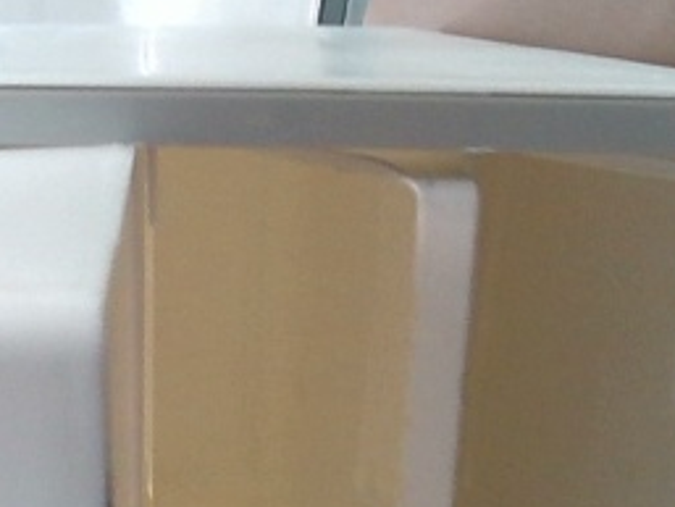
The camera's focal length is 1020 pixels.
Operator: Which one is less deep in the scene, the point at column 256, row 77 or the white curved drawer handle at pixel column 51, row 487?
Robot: white curved drawer handle at pixel column 51, row 487
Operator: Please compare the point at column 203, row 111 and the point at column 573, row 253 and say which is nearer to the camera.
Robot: point at column 203, row 111
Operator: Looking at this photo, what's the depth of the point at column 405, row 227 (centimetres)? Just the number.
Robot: 21.8
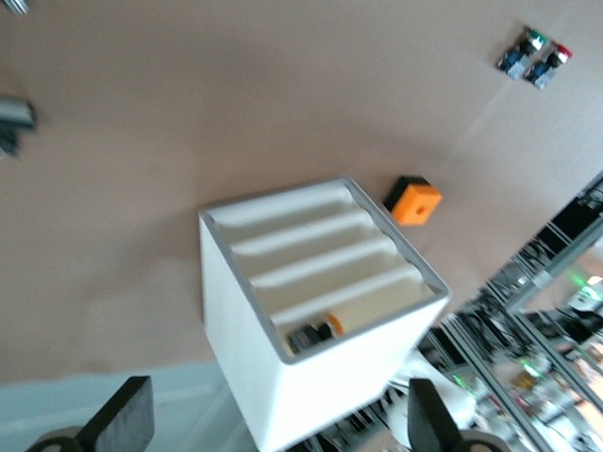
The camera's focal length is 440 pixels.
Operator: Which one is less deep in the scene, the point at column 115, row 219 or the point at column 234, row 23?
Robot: point at column 234, row 23
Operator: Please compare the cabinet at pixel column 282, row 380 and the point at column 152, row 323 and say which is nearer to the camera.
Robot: cabinet at pixel column 282, row 380
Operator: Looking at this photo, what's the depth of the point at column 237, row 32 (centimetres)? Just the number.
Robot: 52.2
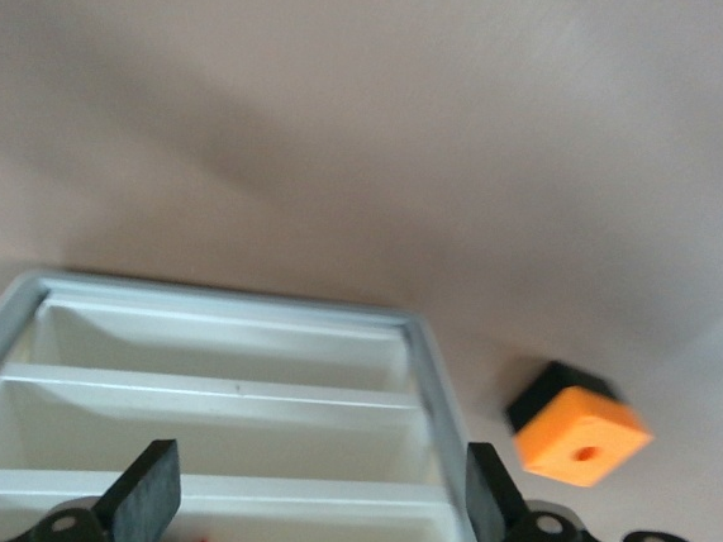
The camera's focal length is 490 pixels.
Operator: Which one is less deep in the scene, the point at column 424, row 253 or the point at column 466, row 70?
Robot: point at column 466, row 70
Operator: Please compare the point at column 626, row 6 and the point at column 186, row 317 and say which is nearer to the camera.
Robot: point at column 626, row 6
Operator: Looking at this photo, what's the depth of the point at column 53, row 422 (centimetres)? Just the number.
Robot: 27.8
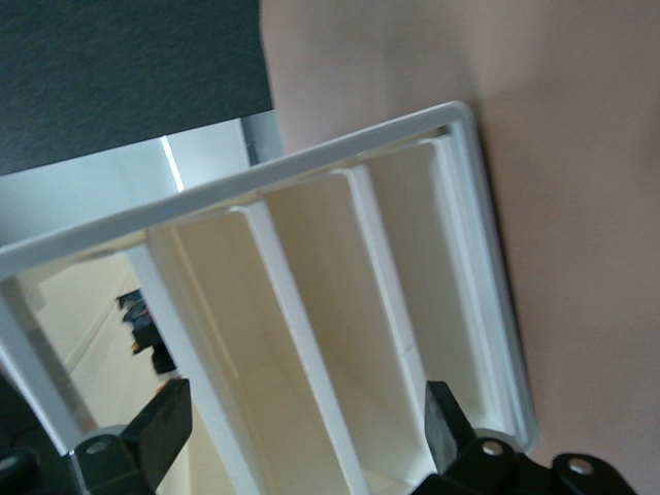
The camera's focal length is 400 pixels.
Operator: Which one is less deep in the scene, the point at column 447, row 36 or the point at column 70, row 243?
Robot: point at column 70, row 243
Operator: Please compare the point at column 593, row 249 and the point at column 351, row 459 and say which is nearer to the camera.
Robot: point at column 593, row 249
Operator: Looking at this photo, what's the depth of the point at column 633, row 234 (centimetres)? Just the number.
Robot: 20.2
